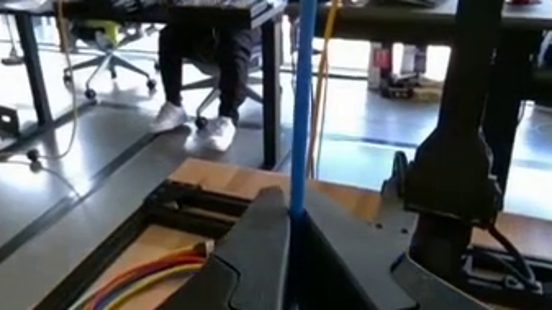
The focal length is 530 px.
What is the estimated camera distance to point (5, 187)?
2.16 meters

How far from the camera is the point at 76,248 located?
1845 millimetres

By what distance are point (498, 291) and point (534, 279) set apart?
38 mm

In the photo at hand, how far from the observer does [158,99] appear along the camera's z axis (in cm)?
289.7

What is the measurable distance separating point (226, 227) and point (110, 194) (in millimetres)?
1665

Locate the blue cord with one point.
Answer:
(308, 23)

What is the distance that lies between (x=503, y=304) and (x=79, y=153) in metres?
2.19

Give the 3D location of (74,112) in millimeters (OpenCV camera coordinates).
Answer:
(-1072, -225, 2720)

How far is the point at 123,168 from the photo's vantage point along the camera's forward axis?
7.535 ft

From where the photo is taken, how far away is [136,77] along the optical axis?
3.15 metres

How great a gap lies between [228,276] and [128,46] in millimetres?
3600

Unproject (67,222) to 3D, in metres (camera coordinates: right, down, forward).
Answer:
(-0.797, 0.257, 1.974)

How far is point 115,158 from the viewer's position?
2.37 m

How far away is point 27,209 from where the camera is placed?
2.03 m

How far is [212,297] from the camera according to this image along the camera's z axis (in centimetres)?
6.3
